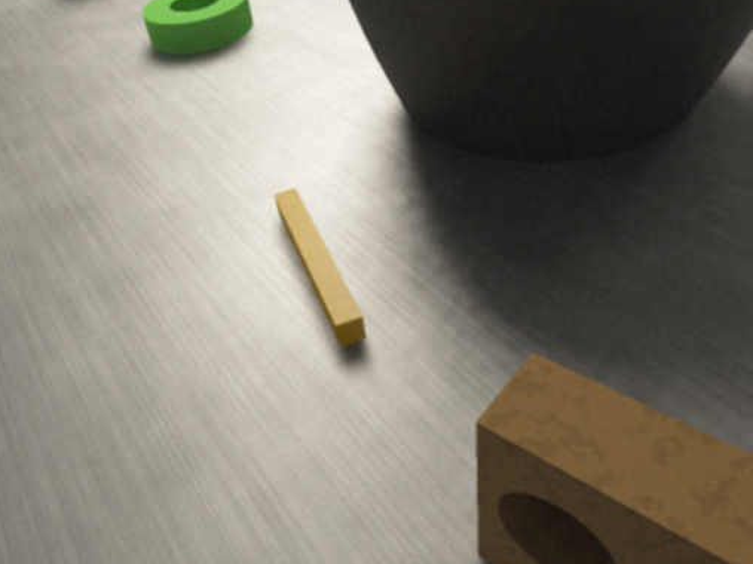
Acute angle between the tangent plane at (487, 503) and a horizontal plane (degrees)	90
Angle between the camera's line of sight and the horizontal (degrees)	42
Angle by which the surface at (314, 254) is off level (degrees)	1
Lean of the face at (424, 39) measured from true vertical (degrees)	15
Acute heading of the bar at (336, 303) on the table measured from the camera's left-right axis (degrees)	69
